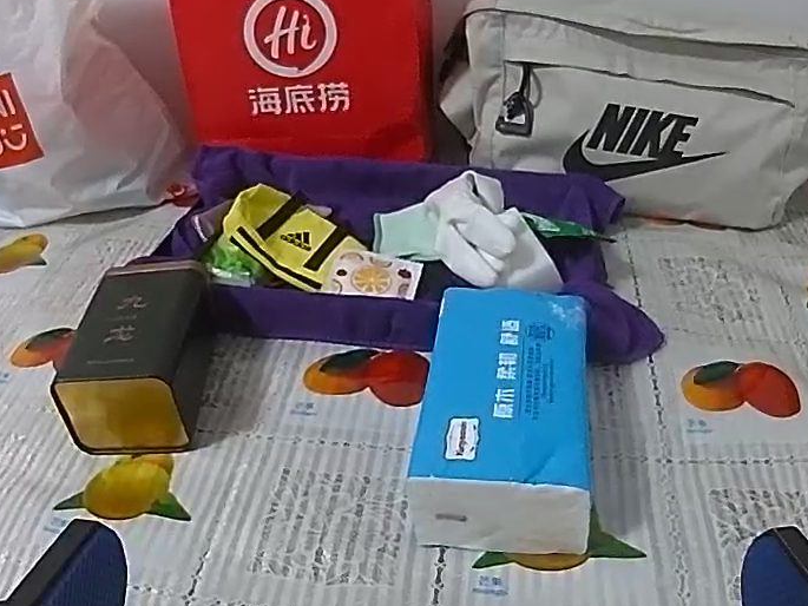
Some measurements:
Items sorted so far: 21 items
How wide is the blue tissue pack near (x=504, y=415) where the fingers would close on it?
86 mm
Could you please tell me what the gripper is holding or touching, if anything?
Nothing
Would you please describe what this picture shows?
A purple cloth-lined container of assorted items sits on a fruit-patterned tablecloth, with a dark tin and a blue tissue pack in front and white, red and pale grey bags behind.
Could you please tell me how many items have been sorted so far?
21 items
